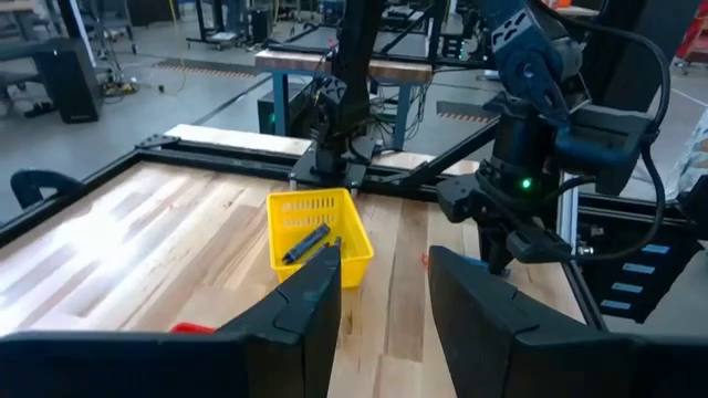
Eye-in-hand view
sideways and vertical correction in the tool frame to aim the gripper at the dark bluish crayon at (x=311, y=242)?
left 2.8 inches and down 6.3 inches
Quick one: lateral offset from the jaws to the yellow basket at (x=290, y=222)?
left 4.2 inches
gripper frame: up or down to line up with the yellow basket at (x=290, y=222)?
down
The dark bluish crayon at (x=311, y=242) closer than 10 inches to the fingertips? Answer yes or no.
no
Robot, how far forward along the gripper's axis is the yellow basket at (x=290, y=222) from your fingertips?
about 14.9 inches
